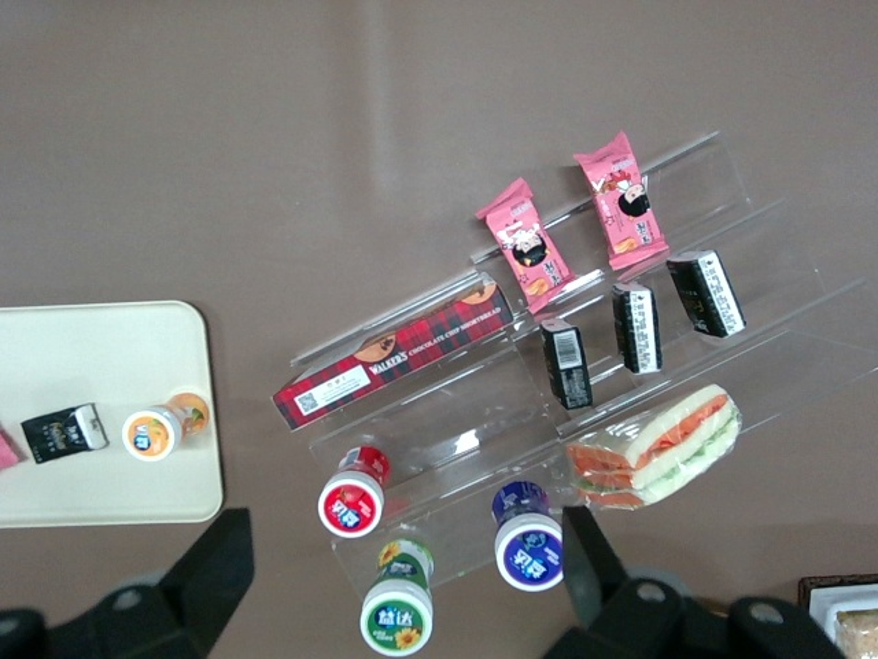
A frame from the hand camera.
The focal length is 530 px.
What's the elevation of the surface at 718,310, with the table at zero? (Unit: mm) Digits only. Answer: 145
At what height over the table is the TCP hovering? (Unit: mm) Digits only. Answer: 449
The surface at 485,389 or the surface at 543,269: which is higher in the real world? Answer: surface at 543,269
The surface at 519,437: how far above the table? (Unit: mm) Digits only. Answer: 16
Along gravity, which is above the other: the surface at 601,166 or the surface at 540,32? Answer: surface at 601,166
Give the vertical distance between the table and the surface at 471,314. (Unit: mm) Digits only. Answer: 110
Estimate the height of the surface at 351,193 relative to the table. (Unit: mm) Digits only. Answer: 0
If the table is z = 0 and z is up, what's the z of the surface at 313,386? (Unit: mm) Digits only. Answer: 112
